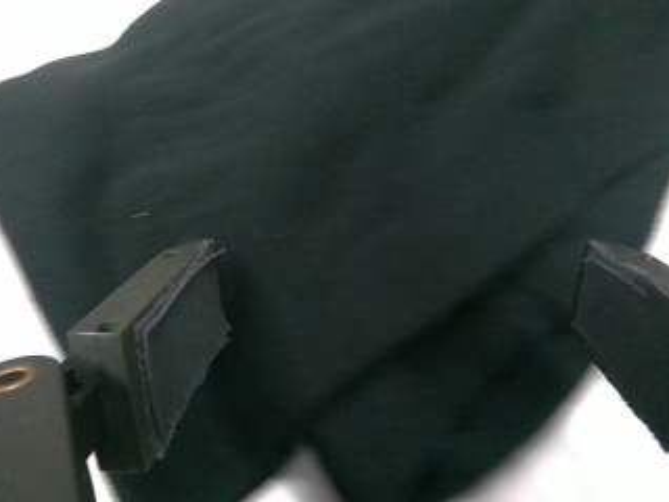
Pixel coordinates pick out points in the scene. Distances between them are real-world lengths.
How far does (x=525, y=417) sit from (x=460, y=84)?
12.2 centimetres

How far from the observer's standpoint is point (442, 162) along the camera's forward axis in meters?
0.155

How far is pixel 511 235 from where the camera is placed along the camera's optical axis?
5.32 inches

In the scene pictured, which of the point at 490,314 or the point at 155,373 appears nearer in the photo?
the point at 155,373

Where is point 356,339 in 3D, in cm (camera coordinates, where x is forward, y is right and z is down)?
(11.7, 0.6, 2.3)

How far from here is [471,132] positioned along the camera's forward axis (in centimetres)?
16.1

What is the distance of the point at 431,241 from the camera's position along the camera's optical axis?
5.34 inches

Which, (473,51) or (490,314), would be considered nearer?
(490,314)

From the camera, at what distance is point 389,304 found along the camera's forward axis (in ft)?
0.405

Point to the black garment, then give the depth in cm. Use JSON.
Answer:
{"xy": [387, 178], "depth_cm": 15.3}

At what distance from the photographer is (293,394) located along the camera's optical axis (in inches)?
4.39

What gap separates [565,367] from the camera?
0.376 ft

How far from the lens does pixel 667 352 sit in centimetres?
7.2

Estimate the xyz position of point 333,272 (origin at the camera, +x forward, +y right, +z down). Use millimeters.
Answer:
(133, 0, 6)

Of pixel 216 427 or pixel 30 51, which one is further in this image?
pixel 30 51

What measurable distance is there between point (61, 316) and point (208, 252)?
0.062 meters

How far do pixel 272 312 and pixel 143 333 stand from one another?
56mm

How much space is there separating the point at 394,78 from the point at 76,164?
121mm
